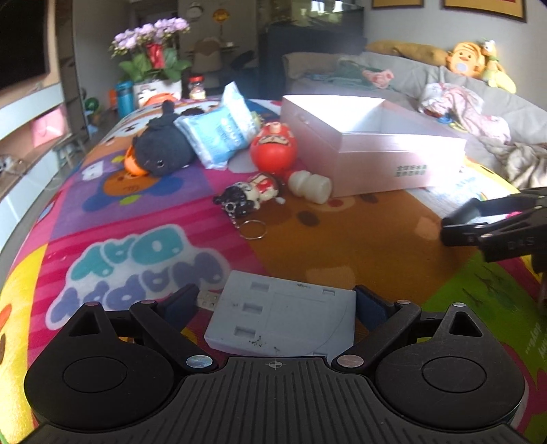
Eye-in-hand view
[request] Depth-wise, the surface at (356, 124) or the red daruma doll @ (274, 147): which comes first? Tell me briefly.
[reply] The red daruma doll @ (274, 147), by the look of it.
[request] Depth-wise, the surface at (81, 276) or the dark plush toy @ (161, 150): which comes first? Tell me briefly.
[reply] The surface at (81, 276), by the look of it.
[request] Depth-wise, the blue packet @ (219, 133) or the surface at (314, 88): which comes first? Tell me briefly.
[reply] The blue packet @ (219, 133), by the look of it.
